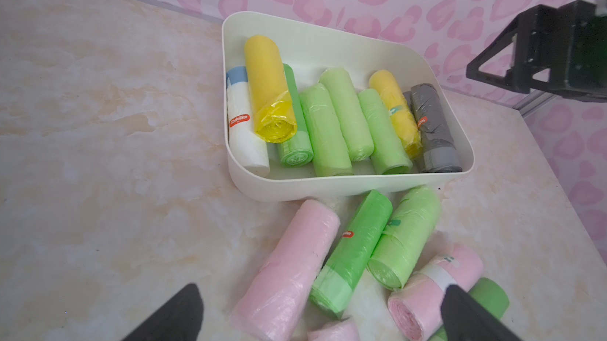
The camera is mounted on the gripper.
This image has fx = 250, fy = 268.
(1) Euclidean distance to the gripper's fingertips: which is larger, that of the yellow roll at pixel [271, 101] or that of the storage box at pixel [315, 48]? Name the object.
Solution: The storage box.
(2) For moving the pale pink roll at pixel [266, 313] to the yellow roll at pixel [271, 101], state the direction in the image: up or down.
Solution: Up.
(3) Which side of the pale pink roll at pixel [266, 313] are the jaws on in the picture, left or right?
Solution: Right.
